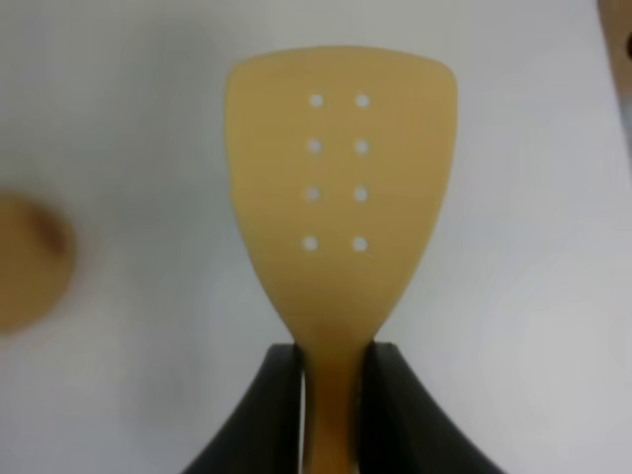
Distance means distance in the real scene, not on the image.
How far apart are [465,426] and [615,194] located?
0.396ft

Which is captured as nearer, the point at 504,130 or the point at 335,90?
the point at 335,90

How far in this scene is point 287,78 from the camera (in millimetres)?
117

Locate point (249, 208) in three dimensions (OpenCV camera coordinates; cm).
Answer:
(-1.3, -0.6, 11.6)

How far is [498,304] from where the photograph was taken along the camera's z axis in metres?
0.263

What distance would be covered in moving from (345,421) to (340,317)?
0.020m

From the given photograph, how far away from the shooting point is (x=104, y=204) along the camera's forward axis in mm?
257

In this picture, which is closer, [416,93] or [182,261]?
[416,93]

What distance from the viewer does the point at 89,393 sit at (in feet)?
0.872

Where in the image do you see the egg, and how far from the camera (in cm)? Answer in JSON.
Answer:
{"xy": [30, 259], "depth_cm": 22.7}

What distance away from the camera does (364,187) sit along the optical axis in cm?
11.5

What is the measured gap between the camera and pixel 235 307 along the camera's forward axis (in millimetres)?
262

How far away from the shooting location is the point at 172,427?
26.8cm

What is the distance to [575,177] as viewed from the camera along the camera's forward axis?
25.7 centimetres

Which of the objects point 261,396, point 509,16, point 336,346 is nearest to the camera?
point 261,396

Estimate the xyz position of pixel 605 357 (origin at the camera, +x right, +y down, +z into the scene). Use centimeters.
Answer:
(12.9, 5.2, 26.6)

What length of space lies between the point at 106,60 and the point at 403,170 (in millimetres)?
182

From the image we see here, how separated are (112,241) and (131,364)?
0.055 meters

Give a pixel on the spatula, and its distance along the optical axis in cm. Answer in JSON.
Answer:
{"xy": [341, 189], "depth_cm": 11.5}
